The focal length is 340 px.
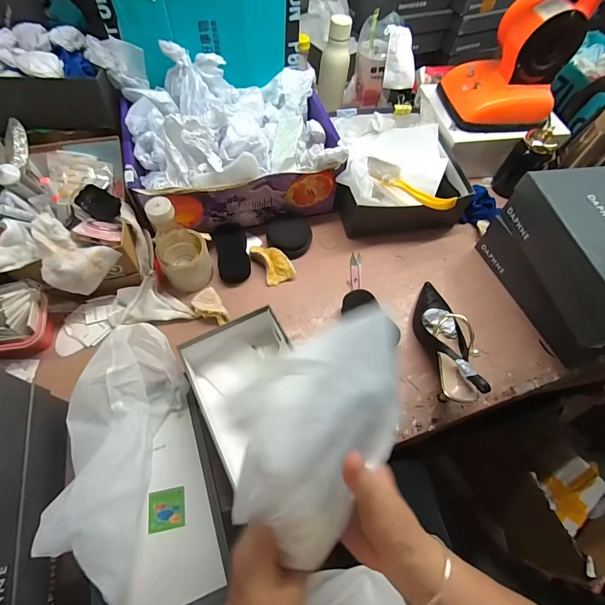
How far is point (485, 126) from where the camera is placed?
2.511ft

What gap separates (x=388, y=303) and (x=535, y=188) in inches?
12.21

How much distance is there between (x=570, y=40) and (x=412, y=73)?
0.296 metres

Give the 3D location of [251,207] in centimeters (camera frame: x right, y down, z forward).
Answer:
(-10.2, -19.0, 67.9)

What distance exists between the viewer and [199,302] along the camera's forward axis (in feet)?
2.036

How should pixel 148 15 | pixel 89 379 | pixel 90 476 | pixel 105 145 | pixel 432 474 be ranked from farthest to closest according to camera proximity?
pixel 432 474 > pixel 105 145 > pixel 148 15 > pixel 89 379 > pixel 90 476

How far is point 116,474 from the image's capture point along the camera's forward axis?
449 mm

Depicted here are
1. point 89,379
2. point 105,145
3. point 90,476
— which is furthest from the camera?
point 105,145

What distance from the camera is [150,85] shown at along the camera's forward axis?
0.675m

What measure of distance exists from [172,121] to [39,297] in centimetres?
36.9

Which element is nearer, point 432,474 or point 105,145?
point 105,145

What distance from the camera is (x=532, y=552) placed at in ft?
2.691

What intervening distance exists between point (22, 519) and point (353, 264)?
62.5 cm

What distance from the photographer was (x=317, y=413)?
10.62 inches

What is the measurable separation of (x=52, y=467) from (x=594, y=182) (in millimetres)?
923

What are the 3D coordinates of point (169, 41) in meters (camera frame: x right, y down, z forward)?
(-0.246, -0.482, 0.627)

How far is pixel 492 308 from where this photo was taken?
0.662 m

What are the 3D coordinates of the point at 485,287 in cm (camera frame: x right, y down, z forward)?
(37.2, -3.1, 68.9)

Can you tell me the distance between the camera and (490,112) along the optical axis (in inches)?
29.24

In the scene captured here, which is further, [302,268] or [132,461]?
[302,268]

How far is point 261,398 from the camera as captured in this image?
0.887 feet

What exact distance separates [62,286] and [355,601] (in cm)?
58.8

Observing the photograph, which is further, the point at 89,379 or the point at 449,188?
the point at 449,188
